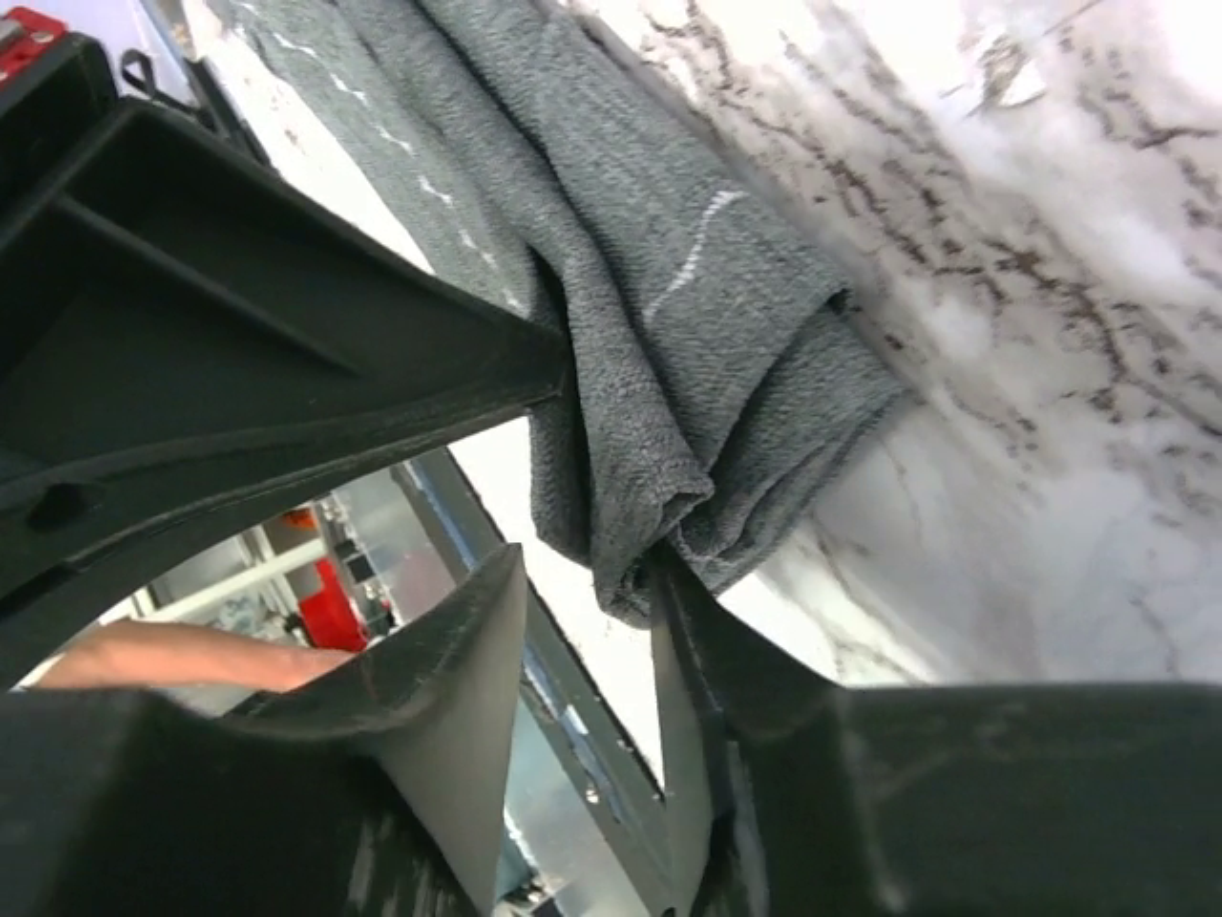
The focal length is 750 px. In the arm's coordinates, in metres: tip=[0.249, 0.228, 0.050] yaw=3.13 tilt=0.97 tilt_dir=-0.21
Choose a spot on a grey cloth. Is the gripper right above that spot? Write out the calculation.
Grey cloth: pixel (548, 190)
Going straight down, the gripper lands at: (595, 556)
Gap right in the image ≈ -0.037 m
Gap up in the image ≈ 0.059 m
Image right, in the arm's axes = (cos(yaw), sin(yaw)) = (cos(3.13), sin(3.13)) = (-1.000, 0.012)
Image up, in the arm's axes = (-sin(yaw), cos(yaw)) = (-0.012, -1.000)
Move = gap right × image right + gap up × image up = -0.037 × (-1.000, 0.012) + 0.059 × (-0.012, -1.000) = (0.036, -0.059) m
Target = tip + move = (0.249, 0.228) + (0.036, -0.059) = (0.285, 0.169) m
Distance to move = √(0.036² + (-0.059)²) = 0.069 m
Lined up (within 0.02 m)? 0.069 ≥ 0.02, so no
